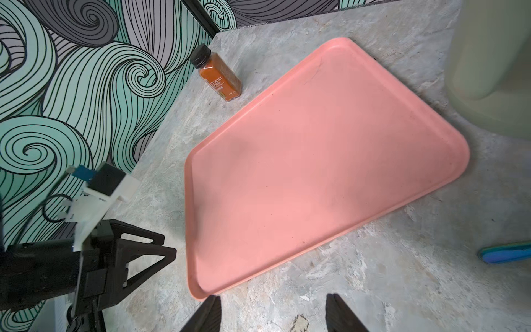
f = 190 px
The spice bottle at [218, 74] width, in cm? 5.2 centimetres
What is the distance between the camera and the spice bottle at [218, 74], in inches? 14.6 inches
